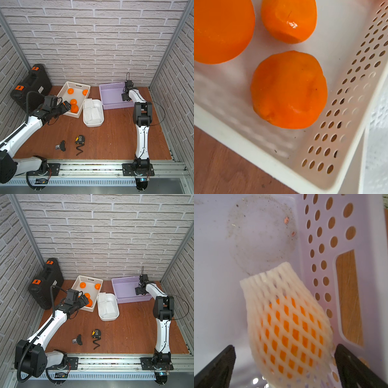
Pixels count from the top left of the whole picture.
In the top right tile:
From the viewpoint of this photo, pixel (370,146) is 26 centimeters away.
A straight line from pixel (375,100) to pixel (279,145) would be 11 centimeters long.
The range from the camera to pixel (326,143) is 25 centimeters.
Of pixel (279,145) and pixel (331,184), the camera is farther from pixel (279,145).
